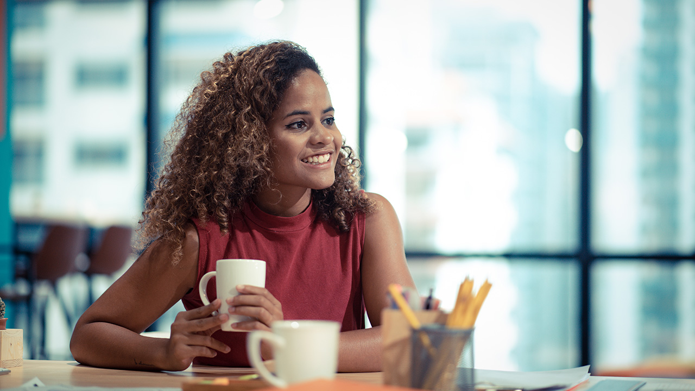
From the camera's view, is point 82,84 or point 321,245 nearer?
point 321,245

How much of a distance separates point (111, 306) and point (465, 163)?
9.52 ft

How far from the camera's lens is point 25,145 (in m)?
4.76

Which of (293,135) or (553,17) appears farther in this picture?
(553,17)

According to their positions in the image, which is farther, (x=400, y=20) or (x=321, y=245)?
(x=400, y=20)

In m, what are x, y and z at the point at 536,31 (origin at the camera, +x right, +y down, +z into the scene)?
(1.17, -1.01, 3.79)

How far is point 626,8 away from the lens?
364 cm

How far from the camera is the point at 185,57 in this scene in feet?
14.5

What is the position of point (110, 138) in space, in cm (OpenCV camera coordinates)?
(-176, -42, 454)

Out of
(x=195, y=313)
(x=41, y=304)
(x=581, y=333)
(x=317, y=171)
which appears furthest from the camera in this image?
(x=41, y=304)

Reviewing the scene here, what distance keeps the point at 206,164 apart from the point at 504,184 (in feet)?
8.94

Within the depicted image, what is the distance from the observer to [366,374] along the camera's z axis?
1.04 metres

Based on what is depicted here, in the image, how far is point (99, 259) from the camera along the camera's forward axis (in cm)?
415

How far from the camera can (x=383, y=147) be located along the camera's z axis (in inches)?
154

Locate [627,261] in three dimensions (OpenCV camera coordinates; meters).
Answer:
(1.63, 0.38, 3.56)

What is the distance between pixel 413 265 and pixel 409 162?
66cm

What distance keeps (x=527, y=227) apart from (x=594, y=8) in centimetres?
137

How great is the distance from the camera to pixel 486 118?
12.6ft

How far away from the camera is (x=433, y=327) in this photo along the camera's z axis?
0.69 meters

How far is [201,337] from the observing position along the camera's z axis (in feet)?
3.31

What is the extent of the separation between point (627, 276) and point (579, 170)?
2.21 feet

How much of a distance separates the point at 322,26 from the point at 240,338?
3.17 m

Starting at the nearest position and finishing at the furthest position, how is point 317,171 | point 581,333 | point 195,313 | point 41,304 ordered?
point 195,313 < point 317,171 < point 581,333 < point 41,304
